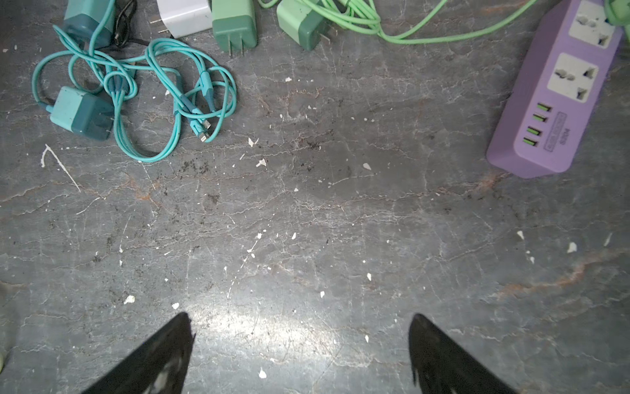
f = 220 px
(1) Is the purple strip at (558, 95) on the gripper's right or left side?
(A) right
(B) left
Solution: (A)
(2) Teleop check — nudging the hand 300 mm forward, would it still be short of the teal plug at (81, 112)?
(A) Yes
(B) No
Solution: (B)
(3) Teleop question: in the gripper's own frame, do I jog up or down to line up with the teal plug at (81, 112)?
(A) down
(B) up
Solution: (B)
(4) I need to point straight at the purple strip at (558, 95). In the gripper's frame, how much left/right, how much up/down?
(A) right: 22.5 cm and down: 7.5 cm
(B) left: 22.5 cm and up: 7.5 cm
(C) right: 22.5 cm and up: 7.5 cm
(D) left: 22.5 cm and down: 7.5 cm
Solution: (C)
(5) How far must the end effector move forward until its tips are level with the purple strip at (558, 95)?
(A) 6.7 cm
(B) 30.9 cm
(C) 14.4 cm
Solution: (C)
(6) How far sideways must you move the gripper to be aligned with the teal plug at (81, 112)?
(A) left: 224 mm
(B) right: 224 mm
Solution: (A)
